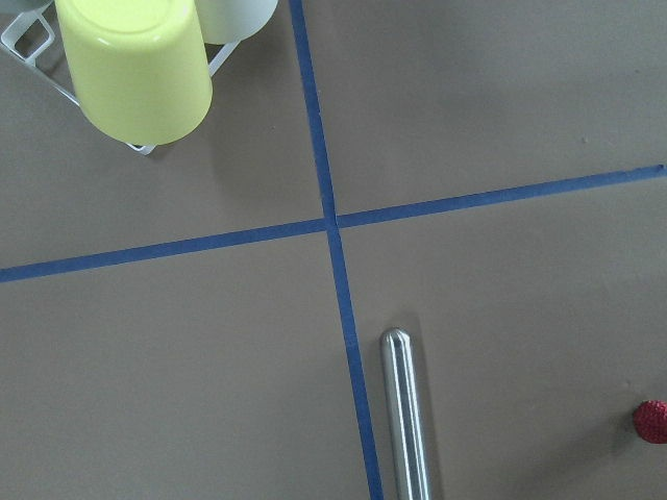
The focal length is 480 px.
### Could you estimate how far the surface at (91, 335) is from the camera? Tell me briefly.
34.9 centimetres or so.

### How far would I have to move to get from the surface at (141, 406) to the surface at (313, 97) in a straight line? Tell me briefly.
I get 26.0 centimetres.

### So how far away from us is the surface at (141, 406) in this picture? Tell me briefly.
It's 35.0 centimetres away.

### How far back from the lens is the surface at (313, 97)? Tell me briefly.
That's 36.4 centimetres.

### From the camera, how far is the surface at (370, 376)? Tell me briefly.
It's roughly 35.9 centimetres from the lens.

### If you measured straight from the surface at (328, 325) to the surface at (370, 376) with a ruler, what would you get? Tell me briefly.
Estimated: 4.9 centimetres.

